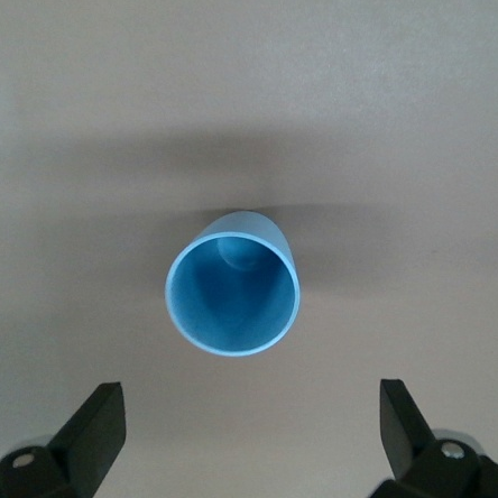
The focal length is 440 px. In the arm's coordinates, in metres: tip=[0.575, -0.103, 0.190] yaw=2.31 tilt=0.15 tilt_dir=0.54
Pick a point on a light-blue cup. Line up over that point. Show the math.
Light-blue cup: at (231, 284)
Going straight down, the gripper lands at: (272, 240)
Offset right in the picture ~ -0.032 m
Offset up in the picture ~ -0.030 m
Picture right, in the arm's axes = (cos(yaw), sin(yaw)) = (cos(2.31), sin(2.31)) = (-0.674, 0.739)
Picture up, in the arm's axes = (-sin(yaw), cos(yaw)) = (-0.739, -0.674)
Move = offset right * picture right + offset up * picture up = -0.032 * (-0.674, 0.739) + (-0.030) * (-0.739, -0.674) = (0.044, -0.003) m
Goal = tip + move = (0.575, -0.103) + (0.044, -0.003) = (0.619, -0.106) m
Distance to move = sqrt(0.044**2 + (-0.003)**2) = 0.044 m
Lined up before moving (within 0.02 m)? 0.044 >= 0.02, so no
